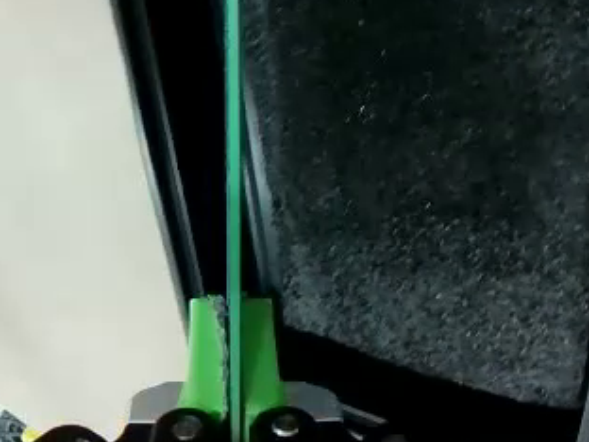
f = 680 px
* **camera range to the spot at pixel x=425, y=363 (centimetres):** 19.4
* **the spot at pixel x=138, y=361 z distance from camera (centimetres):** 32.2
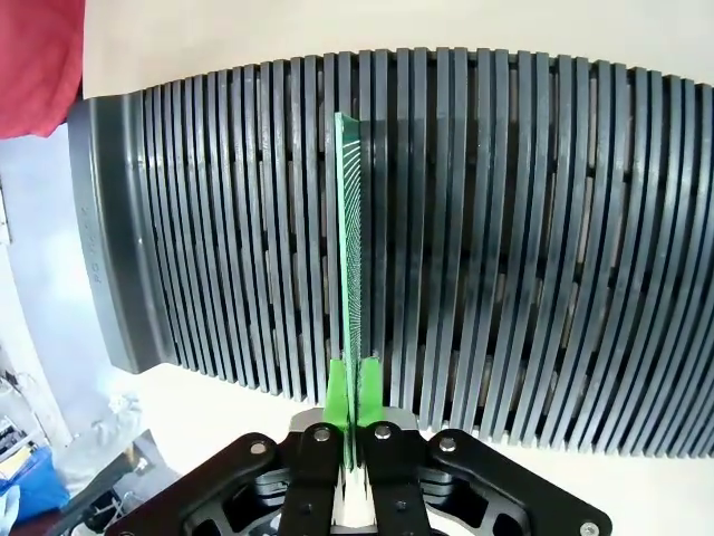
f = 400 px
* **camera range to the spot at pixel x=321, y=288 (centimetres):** 19.4
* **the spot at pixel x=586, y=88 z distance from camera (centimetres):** 12.5
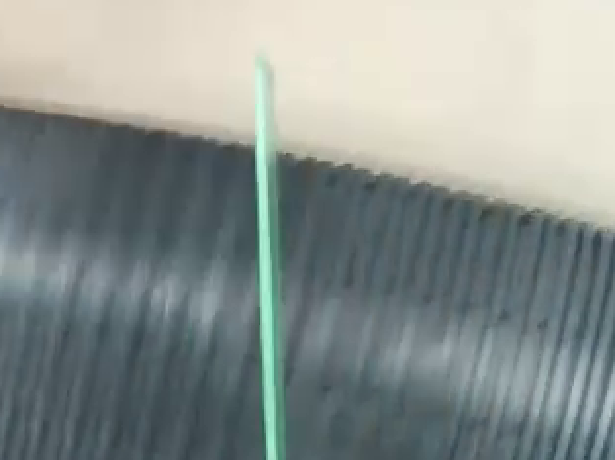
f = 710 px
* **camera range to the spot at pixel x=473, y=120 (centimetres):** 31.5
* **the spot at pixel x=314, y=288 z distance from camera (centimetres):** 28.9
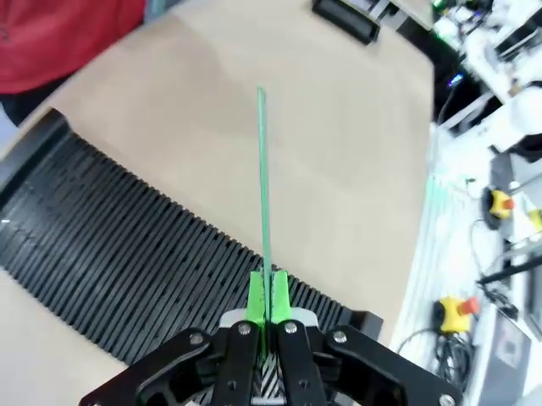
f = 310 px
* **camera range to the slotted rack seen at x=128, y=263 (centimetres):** 29.5
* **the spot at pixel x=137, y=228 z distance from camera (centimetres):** 30.9
